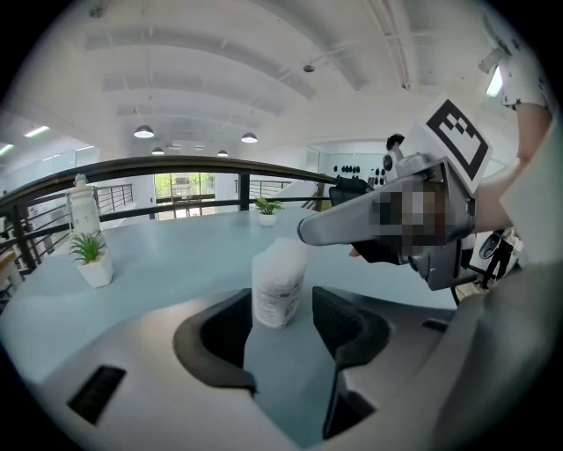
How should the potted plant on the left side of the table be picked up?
Hold it gently by its pot and keep it upright so the leaves aren't crushed.
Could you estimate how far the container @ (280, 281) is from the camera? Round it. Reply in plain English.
I'd say 0.1 metres.
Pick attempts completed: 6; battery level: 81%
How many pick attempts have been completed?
6 pick attempts have been completed.
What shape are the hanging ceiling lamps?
They are dome-shaped.
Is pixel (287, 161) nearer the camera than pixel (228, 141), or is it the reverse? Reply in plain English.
Pixel (287, 161), by the look of it.
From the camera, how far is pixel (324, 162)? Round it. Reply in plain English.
5.1 metres.
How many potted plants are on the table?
There are two potted plants on the table.
